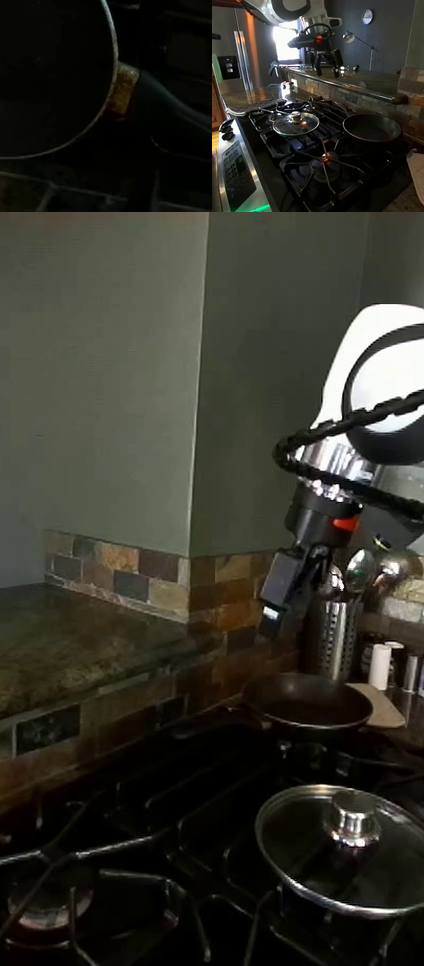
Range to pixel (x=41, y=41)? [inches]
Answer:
14.3 in
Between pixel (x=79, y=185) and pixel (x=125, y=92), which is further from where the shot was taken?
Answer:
pixel (x=79, y=185)
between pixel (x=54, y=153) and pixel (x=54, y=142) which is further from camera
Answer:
pixel (x=54, y=153)
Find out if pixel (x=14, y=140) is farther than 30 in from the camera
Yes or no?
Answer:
no
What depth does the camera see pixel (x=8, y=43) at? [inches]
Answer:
14.7 in
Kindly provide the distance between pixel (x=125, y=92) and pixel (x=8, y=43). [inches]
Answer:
4.1 in
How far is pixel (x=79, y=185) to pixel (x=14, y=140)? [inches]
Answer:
6.3 in
